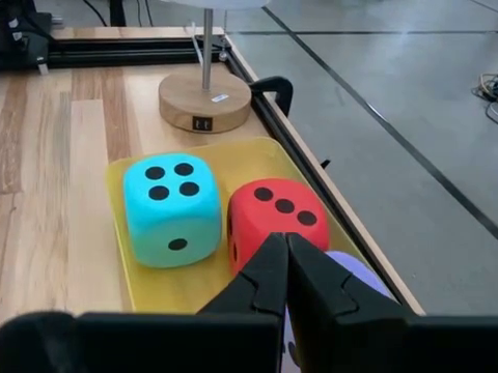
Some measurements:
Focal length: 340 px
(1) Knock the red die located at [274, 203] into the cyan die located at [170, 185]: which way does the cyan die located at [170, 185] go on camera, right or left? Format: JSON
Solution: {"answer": "left"}
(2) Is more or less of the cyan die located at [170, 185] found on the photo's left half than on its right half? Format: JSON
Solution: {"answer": "more"}
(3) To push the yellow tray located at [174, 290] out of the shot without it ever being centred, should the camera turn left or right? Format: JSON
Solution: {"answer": "right"}
